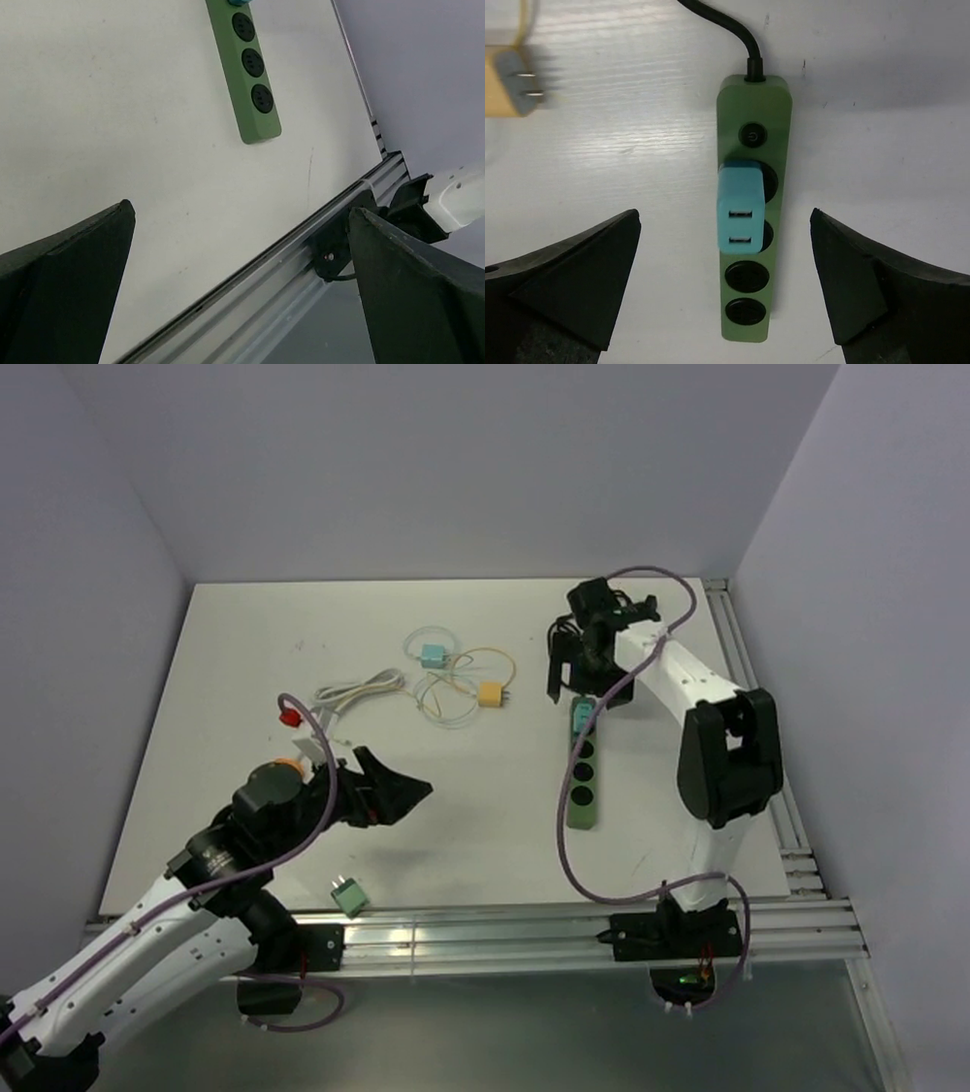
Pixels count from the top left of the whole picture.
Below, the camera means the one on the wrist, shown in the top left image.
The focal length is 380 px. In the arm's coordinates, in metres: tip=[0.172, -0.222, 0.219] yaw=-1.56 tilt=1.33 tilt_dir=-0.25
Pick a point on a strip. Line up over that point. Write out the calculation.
Strip: pixel (256, 107)
Going straight down, the gripper lands at: (49, 252)
Gap right in the image ~ 0.183 m
Gap up in the image ~ 0.181 m
Image right, in the arm's axes = (cos(yaw), sin(yaw)) = (cos(-1.56), sin(-1.56)) = (0.011, -1.000)
Image up, in the arm's axes = (-sin(yaw), cos(yaw)) = (1.000, 0.011)
Move = gap right * image right + gap up * image up = 0.183 * (0.011, -1.000) + 0.181 * (1.000, 0.011) = (0.183, -0.181) m
Goal = tip + move = (0.172, -0.222) + (0.183, -0.181) = (0.355, -0.403) m
Length of the move = sqrt(0.183**2 + (-0.181)**2) = 0.257 m
Lined up already (within 0.02 m)? 0.257 >= 0.02, so no
